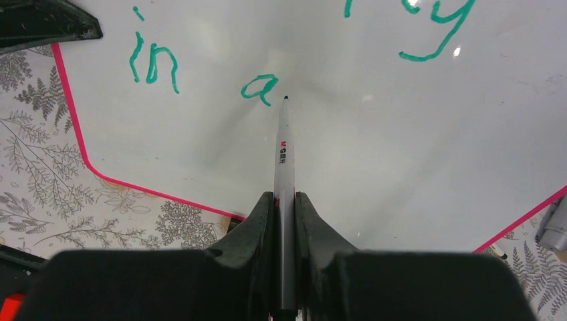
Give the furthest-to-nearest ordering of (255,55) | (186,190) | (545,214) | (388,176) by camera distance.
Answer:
1. (545,214)
2. (186,190)
3. (388,176)
4. (255,55)

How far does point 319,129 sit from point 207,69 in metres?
0.095

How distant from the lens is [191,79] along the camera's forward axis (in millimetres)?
215

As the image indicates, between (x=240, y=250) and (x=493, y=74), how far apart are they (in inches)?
7.81

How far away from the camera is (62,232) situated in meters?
0.313

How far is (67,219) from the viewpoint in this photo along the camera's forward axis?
1.031 feet

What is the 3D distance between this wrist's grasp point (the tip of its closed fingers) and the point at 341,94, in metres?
0.098

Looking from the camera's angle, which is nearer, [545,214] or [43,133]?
[43,133]

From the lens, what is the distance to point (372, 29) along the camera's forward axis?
0.177 meters

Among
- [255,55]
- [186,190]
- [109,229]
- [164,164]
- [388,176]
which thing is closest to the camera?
[255,55]

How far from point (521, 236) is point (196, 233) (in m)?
0.422

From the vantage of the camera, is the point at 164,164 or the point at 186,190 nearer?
the point at 164,164

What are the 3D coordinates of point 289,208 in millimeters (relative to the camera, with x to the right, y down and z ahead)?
(1, 19, 123)

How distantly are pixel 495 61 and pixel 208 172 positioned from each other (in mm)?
240

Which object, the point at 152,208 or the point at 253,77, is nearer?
the point at 253,77

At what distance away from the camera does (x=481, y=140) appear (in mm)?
217

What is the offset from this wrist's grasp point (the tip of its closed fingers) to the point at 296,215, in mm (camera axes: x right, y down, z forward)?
(5, 2, -34)

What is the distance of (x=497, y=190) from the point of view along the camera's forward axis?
0.806ft

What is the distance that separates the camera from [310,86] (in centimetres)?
20.7

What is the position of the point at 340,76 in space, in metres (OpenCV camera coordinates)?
(0.037, -0.060, 0.199)

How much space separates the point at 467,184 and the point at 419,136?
0.071m

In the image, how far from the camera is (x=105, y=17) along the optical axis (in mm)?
193

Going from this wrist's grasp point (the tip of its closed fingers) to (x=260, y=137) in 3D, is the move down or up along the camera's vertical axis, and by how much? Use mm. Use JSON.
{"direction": "up", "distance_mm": 40}

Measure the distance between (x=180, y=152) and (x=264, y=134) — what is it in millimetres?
84

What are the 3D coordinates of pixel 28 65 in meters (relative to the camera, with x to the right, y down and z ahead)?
(-0.287, -0.110, 0.318)

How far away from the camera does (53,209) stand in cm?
31.3

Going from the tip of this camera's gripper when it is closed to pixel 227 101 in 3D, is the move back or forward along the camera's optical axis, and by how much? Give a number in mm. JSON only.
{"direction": "forward", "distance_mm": 75}
